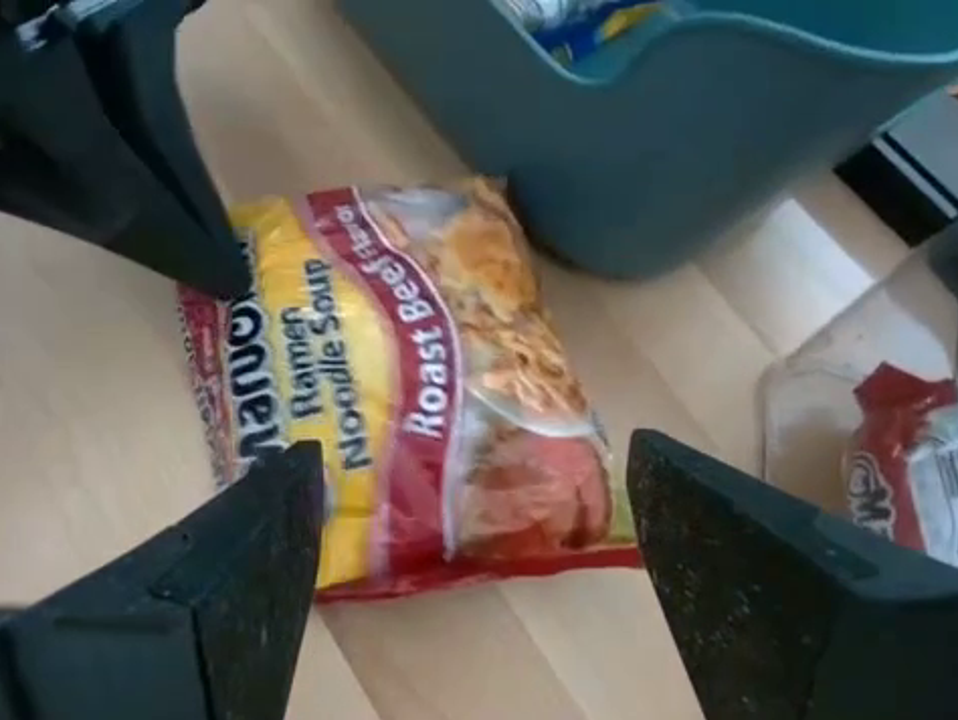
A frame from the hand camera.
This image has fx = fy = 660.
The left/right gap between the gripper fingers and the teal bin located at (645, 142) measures 57 mm right.
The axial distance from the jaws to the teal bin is 102 mm.
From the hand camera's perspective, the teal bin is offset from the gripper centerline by 50 mm up.
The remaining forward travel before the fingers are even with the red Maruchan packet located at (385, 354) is 68 mm.
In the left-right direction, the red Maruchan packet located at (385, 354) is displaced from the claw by 18 mm left.
